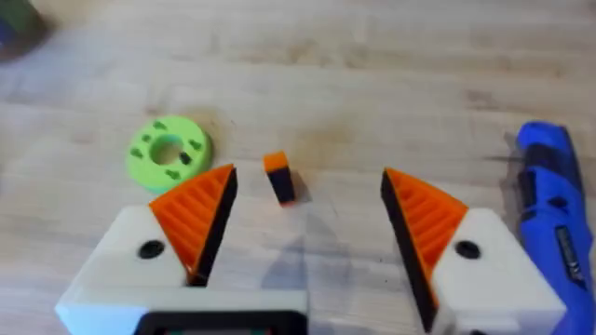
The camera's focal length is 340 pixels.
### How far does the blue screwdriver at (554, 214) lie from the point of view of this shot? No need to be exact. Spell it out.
Twenty-nine centimetres

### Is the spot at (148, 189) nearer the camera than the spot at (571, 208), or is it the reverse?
The spot at (571, 208)

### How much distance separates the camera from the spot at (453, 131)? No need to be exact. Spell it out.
Thirty-seven centimetres

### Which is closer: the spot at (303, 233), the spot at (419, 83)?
The spot at (303, 233)

